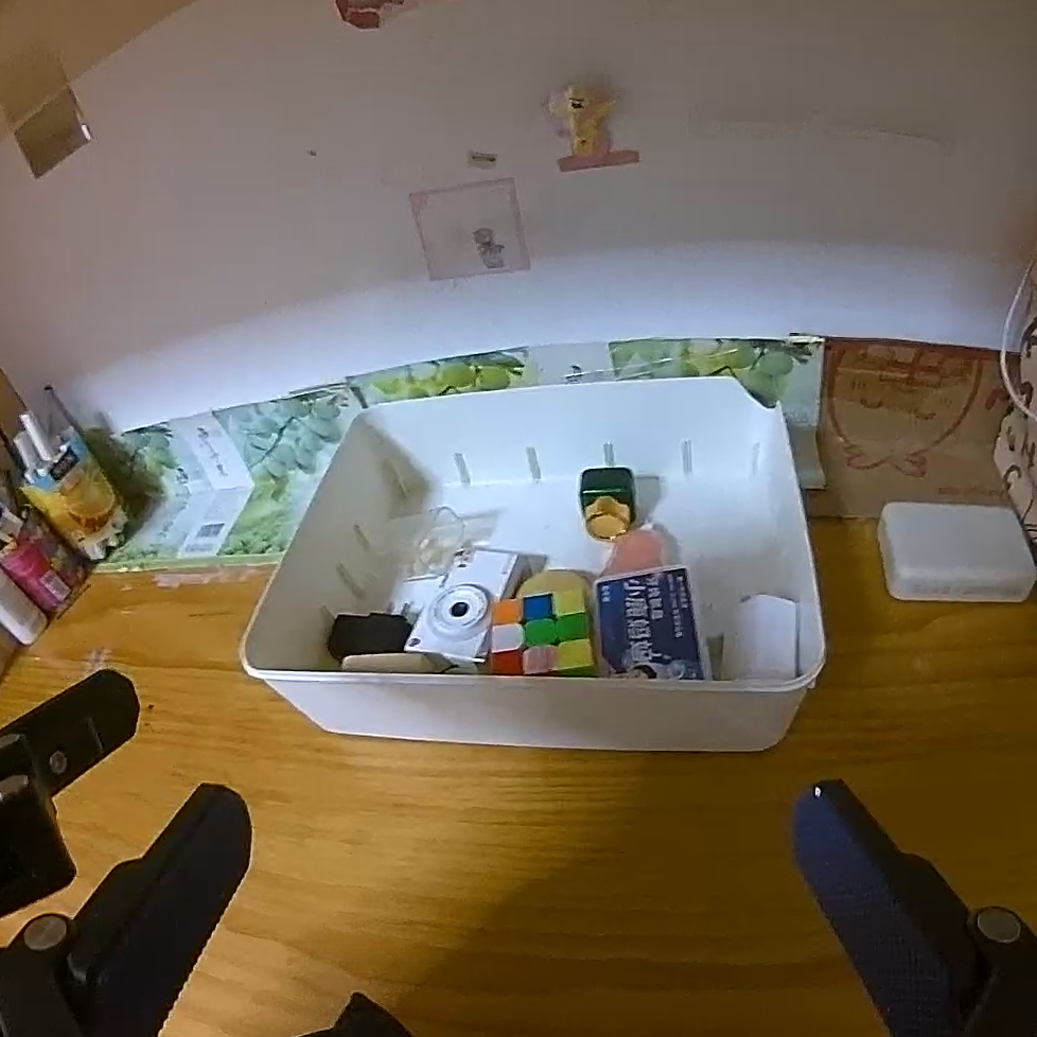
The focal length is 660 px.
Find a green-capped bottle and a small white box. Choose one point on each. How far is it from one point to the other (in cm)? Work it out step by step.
Green-capped bottle: pixel (608, 497), depth ≈ 44.6 cm
Small white box: pixel (955, 550), depth ≈ 36.2 cm
Gap in the image plane ≈ 22.8 cm
Depth gap = 44.6 - 36.2 = 8.4 cm
Straight-line distance = sqrt(gap in the image plane^2 + depth gap^2) = sqrt(22.8^2 + 8.4^2) = 24.3 cm
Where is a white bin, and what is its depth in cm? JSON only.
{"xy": [537, 715], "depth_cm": 33.4}
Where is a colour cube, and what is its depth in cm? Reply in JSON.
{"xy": [542, 633], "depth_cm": 35.8}
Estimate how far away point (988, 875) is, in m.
0.263
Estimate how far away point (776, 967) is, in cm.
26.9
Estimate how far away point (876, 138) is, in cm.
28.6
